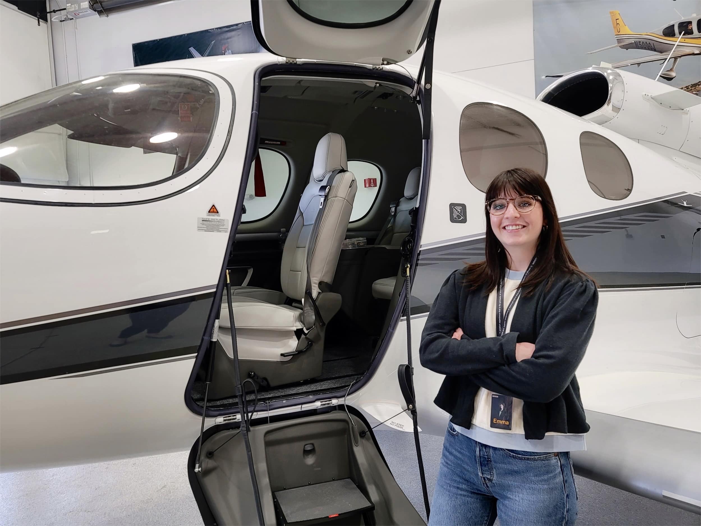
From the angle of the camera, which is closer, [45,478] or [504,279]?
[504,279]

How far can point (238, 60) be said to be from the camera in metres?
2.11

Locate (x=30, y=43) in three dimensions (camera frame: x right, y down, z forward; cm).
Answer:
(-401, -275, 622)

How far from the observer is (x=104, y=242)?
1.69m

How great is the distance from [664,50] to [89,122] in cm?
548

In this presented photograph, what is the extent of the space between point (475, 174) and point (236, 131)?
1133mm

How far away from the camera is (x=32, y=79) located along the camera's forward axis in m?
6.27

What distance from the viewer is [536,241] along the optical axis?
130 cm

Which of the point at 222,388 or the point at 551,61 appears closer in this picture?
the point at 222,388

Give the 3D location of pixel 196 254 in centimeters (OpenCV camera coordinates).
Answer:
(-57, -3, 183)

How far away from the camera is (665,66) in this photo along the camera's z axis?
5004 millimetres

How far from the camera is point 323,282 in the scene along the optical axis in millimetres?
2650

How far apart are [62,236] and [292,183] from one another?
10.8ft

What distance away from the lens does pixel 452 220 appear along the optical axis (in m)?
2.30

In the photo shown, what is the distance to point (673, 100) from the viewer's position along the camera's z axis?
10.6 feet

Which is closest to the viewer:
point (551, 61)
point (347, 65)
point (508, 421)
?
point (508, 421)

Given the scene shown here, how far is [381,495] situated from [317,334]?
34.5 inches

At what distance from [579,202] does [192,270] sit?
75.4 inches

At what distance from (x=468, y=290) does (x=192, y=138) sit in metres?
1.21

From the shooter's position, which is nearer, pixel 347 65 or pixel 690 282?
pixel 347 65

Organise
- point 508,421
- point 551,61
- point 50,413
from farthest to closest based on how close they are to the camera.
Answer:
point 551,61 > point 50,413 > point 508,421

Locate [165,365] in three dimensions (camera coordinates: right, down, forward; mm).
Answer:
(-685, 379, 1840)

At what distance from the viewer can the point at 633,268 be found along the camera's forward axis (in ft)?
8.56
